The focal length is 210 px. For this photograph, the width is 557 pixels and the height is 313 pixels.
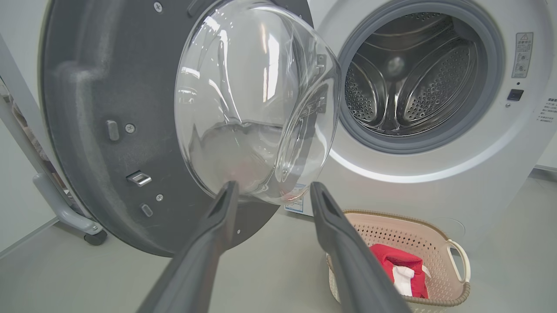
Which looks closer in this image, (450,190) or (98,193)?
(98,193)

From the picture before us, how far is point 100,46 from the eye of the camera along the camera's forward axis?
142 mm

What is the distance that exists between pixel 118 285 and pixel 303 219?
0.547m

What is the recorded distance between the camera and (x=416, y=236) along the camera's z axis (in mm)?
539

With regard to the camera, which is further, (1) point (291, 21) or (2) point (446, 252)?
(2) point (446, 252)

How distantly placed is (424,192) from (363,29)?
41.2 centimetres

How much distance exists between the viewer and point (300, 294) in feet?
1.685

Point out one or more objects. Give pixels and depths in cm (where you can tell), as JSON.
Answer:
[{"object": "glass bowl", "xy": [257, 100]}, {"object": "castor", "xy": [93, 236], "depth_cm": 59.4}]

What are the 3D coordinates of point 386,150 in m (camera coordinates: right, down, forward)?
(0.268, -0.006, 0.531)

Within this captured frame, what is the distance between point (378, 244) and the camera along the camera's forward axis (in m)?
0.496

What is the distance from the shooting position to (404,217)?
0.536 m

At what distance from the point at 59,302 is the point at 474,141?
3.433ft

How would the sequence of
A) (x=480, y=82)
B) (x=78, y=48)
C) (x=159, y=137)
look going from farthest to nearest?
(x=480, y=82) → (x=159, y=137) → (x=78, y=48)

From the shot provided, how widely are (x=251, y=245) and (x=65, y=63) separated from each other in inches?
23.85

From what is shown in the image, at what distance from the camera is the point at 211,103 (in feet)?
0.710

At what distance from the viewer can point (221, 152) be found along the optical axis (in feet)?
0.780

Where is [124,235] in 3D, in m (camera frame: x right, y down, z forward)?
(-0.147, 0.078, 0.197)

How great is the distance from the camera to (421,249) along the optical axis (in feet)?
1.751
